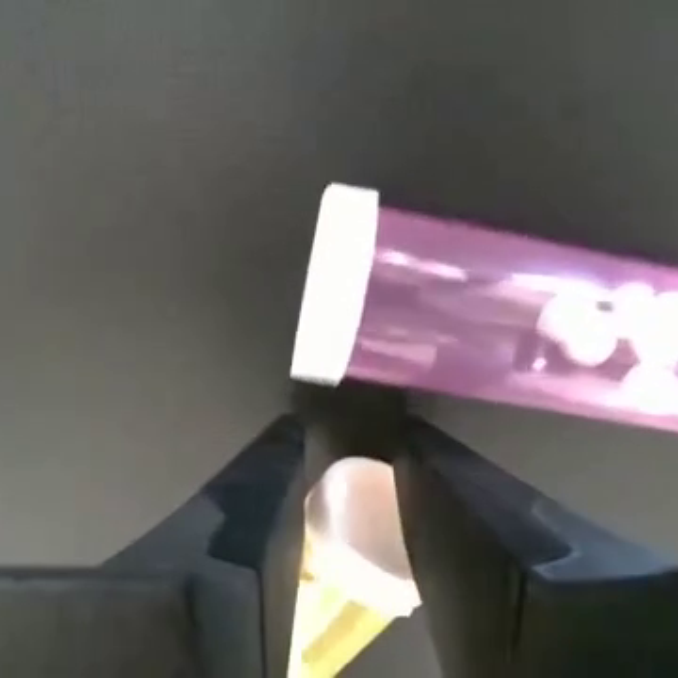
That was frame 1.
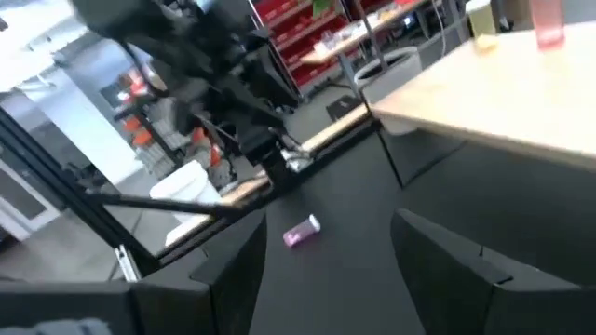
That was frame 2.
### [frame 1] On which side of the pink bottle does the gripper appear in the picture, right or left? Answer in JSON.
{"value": "left"}

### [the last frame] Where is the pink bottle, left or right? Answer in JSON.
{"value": "right"}

